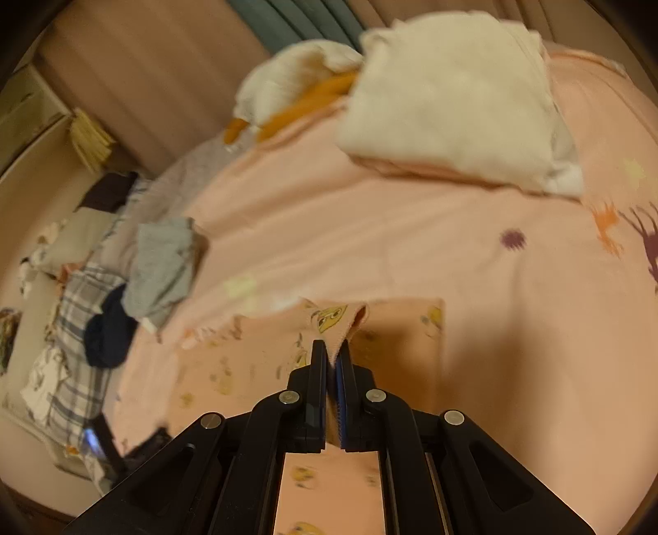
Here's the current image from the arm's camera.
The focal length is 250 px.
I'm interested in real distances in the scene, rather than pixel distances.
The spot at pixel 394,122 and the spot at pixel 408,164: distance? 5.8 centimetres
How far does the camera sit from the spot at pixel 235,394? 25.2 centimetres
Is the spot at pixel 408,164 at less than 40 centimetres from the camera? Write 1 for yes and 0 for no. 1
